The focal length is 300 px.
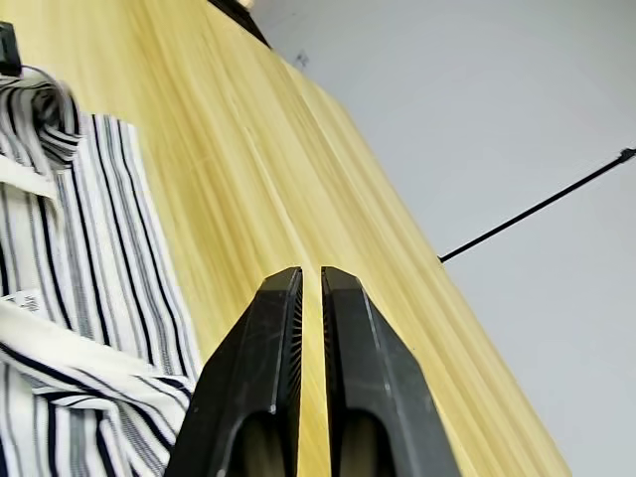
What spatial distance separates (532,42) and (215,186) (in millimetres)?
1390

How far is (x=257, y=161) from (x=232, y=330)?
1.122 ft

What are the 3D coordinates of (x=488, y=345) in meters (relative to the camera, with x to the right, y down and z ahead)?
(0.376, 0.197, 0.664)

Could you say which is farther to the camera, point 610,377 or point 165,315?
point 610,377

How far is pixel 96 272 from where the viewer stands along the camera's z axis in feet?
0.566

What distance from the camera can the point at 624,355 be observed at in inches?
35.40

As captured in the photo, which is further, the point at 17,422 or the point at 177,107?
the point at 177,107

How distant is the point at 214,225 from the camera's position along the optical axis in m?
0.263

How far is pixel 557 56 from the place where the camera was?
3.418ft

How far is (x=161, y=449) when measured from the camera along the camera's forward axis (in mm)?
146

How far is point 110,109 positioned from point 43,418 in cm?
23.7

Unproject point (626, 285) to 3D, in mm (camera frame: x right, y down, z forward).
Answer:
(939, 91, 904)

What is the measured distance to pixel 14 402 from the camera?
0.389 ft

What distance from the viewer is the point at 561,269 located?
0.998 meters

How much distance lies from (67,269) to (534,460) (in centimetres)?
68.3

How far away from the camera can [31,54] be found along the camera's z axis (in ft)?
0.721

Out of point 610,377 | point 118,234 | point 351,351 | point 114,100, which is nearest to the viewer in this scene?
point 351,351

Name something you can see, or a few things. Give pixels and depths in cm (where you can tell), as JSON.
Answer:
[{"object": "white band", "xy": [22, 302]}, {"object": "striped T-shirt", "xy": [109, 258], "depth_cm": 18.2}]
